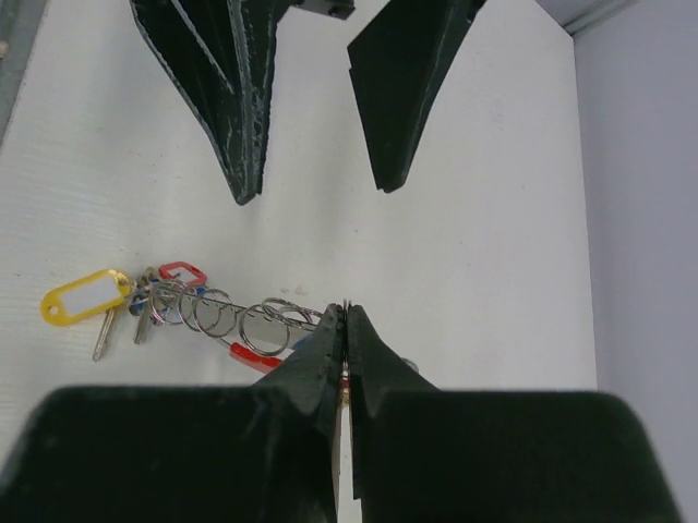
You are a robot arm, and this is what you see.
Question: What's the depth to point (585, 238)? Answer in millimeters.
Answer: Roughly 661 mm from the viewpoint.

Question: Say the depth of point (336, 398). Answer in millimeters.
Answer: Point (336, 398) sits about 72 mm away.

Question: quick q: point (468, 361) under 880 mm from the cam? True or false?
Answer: true

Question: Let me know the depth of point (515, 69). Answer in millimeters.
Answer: Roughly 616 mm from the viewpoint.

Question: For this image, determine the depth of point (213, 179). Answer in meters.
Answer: It's roughly 0.31 m from the lens.

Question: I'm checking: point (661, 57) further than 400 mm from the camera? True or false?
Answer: true

